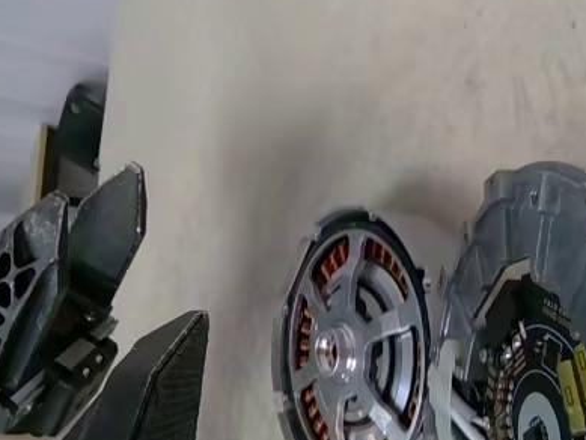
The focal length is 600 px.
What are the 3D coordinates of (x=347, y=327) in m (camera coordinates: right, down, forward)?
(0.016, 0.031, 0.172)

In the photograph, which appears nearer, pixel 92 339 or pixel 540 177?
pixel 540 177

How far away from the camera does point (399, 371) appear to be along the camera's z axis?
5.92 inches

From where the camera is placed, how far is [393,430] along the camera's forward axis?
0.151 m

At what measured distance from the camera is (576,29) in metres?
0.151

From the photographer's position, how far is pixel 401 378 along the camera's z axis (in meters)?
0.150

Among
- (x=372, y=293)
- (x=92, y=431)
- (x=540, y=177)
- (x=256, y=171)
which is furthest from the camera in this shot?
(x=256, y=171)

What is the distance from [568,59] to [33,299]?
17.1 cm

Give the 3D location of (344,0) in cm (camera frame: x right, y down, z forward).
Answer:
(2.2, -9.3, 25.4)

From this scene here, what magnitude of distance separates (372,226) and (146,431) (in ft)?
0.341

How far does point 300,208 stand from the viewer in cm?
26.7

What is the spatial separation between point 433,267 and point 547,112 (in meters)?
0.051

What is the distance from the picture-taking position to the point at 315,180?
25.7cm

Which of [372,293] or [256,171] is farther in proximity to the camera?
[256,171]

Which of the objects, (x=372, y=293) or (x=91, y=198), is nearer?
(x=372, y=293)

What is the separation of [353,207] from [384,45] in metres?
0.081

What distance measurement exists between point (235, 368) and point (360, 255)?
0.517 ft

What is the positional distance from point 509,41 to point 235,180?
192 millimetres

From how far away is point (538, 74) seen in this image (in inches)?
6.28

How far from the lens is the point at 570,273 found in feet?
0.277

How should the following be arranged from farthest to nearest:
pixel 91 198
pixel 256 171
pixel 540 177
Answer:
pixel 256 171 → pixel 91 198 → pixel 540 177

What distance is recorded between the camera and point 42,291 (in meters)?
0.190

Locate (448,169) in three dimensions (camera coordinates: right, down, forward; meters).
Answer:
(0.049, -0.016, 0.185)
